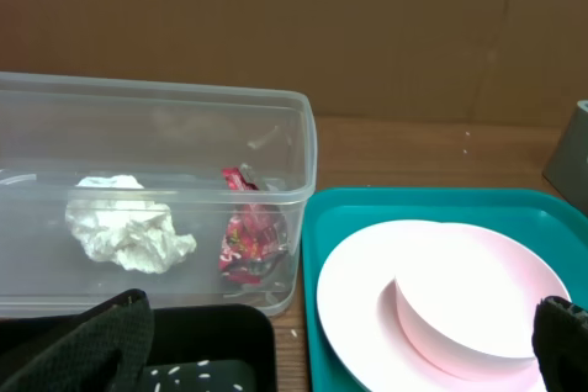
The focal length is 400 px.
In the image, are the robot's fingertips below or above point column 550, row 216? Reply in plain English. In the image, the robot's fingertips are below point column 550, row 216.
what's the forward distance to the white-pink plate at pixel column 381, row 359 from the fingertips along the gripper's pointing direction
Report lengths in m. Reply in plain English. The white-pink plate at pixel column 381, row 359 lies ahead of the gripper tips, along the gripper axis, by 0.108m.
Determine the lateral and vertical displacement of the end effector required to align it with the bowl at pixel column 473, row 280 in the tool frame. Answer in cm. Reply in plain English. In the tool frame, pointing the fingers straight at the bowl at pixel column 473, row 280 calls for a shift of 10.3cm right and 14.6cm down.
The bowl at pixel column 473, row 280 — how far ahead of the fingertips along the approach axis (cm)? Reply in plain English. Along where the gripper points, the separation between its tips and the bowl at pixel column 473, row 280 is 17.7cm.
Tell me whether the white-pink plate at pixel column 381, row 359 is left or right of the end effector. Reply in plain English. To center on the white-pink plate at pixel column 381, row 359, the arm must translate right.
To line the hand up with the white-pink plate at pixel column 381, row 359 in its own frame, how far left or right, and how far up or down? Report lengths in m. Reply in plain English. Aligning the claw with the white-pink plate at pixel column 381, row 359 in the gripper's own frame takes 0.024m right and 0.151m down.
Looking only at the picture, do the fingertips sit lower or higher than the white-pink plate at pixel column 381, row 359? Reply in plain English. The fingertips are higher in the picture.
